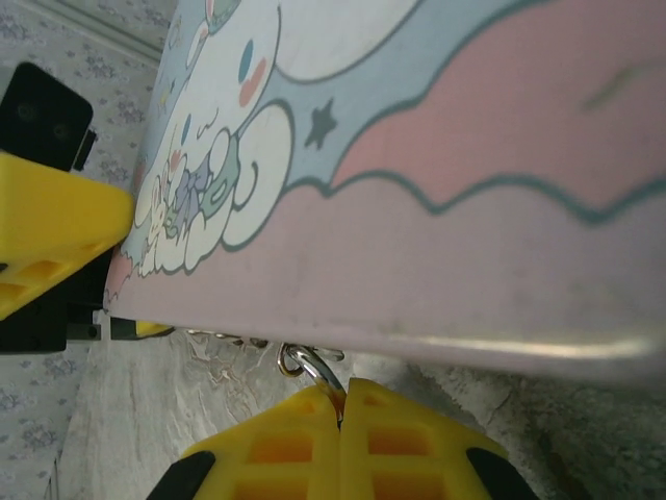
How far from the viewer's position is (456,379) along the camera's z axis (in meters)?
0.107

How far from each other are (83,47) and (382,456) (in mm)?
865

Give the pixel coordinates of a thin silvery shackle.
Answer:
[313,367]

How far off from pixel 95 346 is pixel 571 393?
2.206 ft

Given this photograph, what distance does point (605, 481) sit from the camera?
0.252ft

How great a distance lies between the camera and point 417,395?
11.6 cm

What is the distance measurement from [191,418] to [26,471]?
60.6 cm

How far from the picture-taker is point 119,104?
28.69 inches

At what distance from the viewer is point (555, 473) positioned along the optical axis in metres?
0.083

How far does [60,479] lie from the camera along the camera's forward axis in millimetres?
569

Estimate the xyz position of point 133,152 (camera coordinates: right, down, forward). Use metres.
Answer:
(-0.370, -0.178, 0.742)

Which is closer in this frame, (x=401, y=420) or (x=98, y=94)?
(x=401, y=420)

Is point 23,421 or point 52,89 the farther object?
point 23,421

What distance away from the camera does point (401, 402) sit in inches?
3.15

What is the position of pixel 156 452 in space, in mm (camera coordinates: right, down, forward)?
(-126, 143, 283)

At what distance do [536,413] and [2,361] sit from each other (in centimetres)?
77.6

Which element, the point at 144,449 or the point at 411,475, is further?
the point at 144,449

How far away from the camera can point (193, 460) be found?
62 millimetres
